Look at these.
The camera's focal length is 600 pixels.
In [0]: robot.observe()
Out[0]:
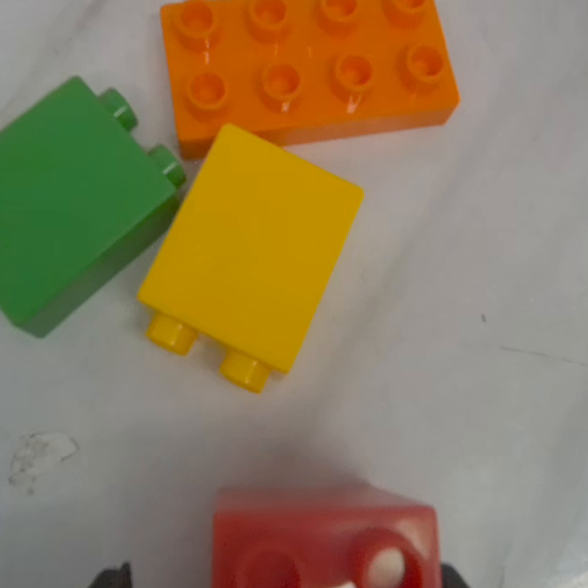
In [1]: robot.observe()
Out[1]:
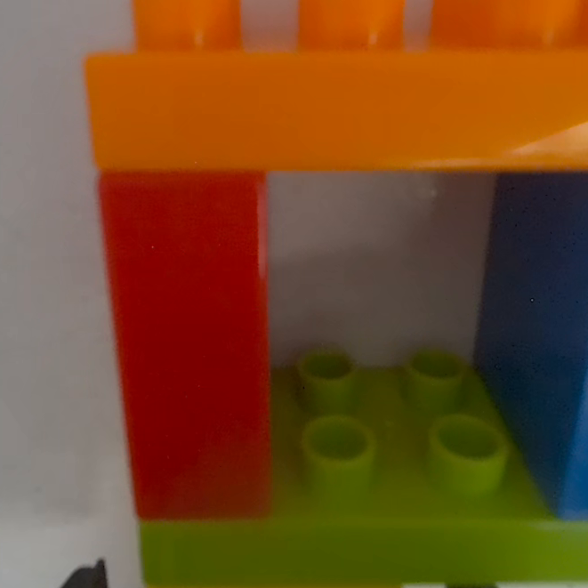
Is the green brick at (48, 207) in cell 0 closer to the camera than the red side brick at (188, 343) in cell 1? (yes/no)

no

